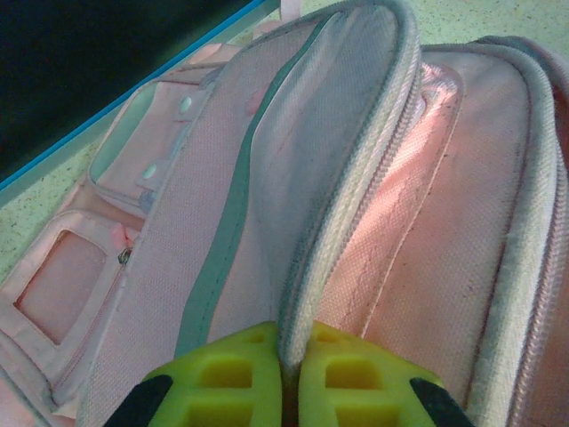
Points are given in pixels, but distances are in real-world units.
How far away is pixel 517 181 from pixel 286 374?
8.7cm

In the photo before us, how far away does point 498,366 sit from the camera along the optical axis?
82mm

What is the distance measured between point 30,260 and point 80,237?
5.0cm

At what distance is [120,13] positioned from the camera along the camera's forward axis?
348 millimetres

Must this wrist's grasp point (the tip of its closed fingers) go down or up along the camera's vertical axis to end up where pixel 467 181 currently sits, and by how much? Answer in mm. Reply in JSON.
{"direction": "up", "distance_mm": 45}

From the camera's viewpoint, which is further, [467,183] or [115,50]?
[115,50]

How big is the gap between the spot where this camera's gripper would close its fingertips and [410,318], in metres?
0.036

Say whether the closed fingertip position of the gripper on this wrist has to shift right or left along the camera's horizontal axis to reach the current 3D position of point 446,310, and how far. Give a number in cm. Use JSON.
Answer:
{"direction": "right", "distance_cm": 4.4}

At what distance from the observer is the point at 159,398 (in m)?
0.057

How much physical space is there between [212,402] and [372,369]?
0.031 m

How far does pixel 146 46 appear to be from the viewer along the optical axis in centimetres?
39.5

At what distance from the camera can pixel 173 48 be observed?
0.422 metres

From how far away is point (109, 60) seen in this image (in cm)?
37.5

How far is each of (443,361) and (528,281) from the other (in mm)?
30

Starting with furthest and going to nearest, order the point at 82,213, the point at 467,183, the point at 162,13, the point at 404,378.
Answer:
the point at 162,13
the point at 82,213
the point at 467,183
the point at 404,378

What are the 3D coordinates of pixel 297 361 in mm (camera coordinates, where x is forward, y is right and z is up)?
(69, 3, -30)

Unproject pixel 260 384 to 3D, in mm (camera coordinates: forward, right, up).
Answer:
(61, -4, -30)

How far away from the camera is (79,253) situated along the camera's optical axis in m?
0.308

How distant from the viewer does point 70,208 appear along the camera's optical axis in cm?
34.5

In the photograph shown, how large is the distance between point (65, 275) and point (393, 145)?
32.0cm

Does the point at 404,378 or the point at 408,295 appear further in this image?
the point at 408,295

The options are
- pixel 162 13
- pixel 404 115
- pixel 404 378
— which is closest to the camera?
pixel 404 378

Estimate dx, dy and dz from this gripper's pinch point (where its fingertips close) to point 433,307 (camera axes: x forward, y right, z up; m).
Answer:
(0.005, 0.041, 0.008)

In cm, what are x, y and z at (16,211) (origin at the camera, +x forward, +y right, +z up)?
(36.0, -28.2, 0.2)

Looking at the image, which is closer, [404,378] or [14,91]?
[404,378]

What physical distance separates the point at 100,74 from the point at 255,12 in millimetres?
204

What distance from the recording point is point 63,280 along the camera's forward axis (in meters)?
0.302
